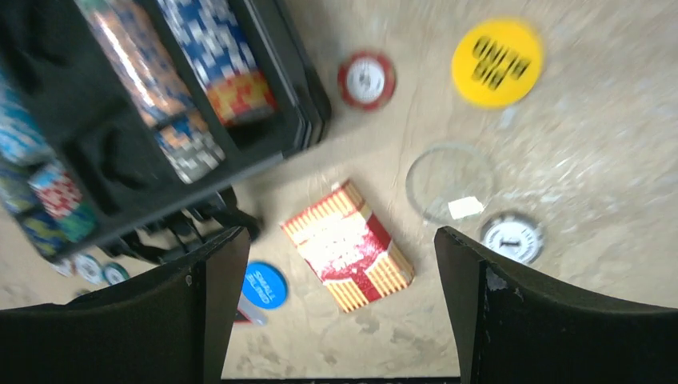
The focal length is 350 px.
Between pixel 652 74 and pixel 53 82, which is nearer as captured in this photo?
pixel 652 74

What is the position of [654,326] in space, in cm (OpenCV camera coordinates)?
(4.1, 1.7, 4.6)

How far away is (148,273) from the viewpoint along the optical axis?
0.311 feet

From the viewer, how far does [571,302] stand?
6.7 centimetres

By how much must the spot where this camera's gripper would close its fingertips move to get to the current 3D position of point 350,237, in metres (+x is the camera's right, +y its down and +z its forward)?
(0.005, 0.014, 0.110)

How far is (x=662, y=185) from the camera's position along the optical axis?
20.3 cm

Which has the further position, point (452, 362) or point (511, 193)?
point (452, 362)

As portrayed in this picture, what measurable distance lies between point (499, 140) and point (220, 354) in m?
0.198

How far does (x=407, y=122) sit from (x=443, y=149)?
0.099 ft

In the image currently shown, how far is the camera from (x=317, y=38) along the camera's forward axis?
236 mm

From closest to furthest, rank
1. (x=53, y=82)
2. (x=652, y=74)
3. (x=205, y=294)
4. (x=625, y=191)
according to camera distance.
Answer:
(x=205, y=294) → (x=652, y=74) → (x=625, y=191) → (x=53, y=82)

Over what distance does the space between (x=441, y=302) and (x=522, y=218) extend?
0.092 metres

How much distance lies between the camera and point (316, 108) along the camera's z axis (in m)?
0.215

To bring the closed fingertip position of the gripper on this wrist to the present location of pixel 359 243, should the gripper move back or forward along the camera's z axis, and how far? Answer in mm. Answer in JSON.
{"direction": "forward", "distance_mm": 109}

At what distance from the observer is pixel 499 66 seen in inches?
8.07

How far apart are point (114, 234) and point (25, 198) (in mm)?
94

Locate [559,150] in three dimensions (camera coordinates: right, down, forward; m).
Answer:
(0.133, -0.029, 0.214)

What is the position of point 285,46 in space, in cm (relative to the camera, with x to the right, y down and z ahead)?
(-3.6, -9.1, 20.8)

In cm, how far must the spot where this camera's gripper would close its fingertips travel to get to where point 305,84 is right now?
10.9

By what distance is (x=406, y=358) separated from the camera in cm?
30.8

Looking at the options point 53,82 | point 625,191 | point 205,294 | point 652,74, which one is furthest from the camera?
point 53,82

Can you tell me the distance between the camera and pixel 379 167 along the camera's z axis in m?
0.254

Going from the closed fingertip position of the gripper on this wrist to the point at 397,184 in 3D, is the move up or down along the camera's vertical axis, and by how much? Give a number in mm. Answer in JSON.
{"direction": "up", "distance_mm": 25}

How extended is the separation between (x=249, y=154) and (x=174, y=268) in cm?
13.8

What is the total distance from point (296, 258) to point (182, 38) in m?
0.190

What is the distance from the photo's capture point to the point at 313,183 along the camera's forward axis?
0.276 m

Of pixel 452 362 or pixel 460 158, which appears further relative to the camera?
pixel 452 362
